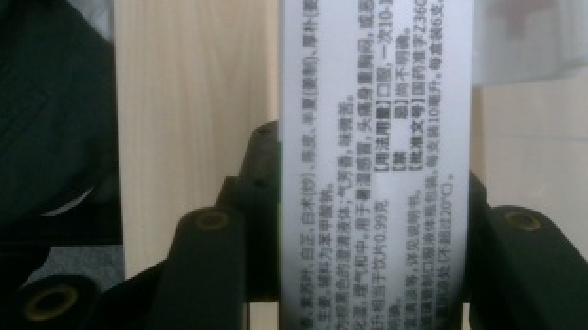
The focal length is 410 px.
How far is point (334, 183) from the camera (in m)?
0.066
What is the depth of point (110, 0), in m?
0.291
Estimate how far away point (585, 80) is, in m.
0.268
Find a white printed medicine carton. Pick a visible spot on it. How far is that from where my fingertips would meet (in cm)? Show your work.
Where the fingertips would meet: at (335, 149), depth ≈ 11.2 cm
White printed medicine carton: at (376, 88), depth ≈ 6.5 cm
Forward = object depth - fingertip depth = 6.5 - 11.2 = -4.7 cm
Right of the fingertips ≈ 0.3 cm
Down from the fingertips ≈ -1.2 cm
Straight-line distance = √(forward² + right² + down²) = √((-4.7)² + 0.3² + (-1.2)²) = 4.9 cm
